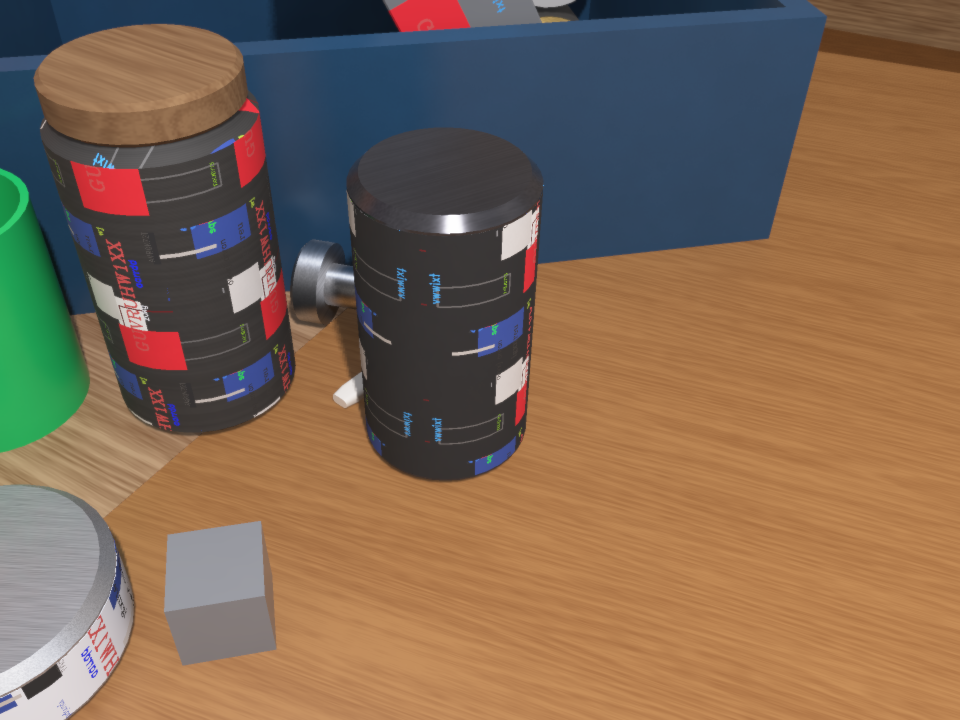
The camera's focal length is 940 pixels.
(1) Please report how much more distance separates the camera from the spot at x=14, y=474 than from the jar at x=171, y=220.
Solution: The camera's distance to the spot at x=14, y=474 is greater than its distance to the jar at x=171, y=220 by 5.3 centimeters.
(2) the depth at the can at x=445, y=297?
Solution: The depth of the can at x=445, y=297 is 30.8 centimeters.
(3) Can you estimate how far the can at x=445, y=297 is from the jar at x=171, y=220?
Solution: The direct distance between the jar at x=171, y=220 and the can at x=445, y=297 works out to 9.6 centimeters.
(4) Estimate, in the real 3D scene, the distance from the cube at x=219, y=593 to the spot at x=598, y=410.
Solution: A string stretched from the cube at x=219, y=593 to the spot at x=598, y=410 would measure 17.9 centimeters.
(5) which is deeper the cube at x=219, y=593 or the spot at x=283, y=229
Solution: Of the two, the cube at x=219, y=593 and the spot at x=283, y=229, the farther is the spot at x=283, y=229.
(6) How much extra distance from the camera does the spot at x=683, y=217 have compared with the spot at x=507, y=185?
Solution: The front-to-back separation from the spot at x=507, y=185 back to the spot at x=683, y=217 is 17.8 centimeters.
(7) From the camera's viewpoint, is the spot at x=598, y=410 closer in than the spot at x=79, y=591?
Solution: no
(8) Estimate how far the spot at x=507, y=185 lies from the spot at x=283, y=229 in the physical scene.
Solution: The distance from the spot at x=283, y=229 to the spot at x=507, y=185 is 16.6 centimeters.
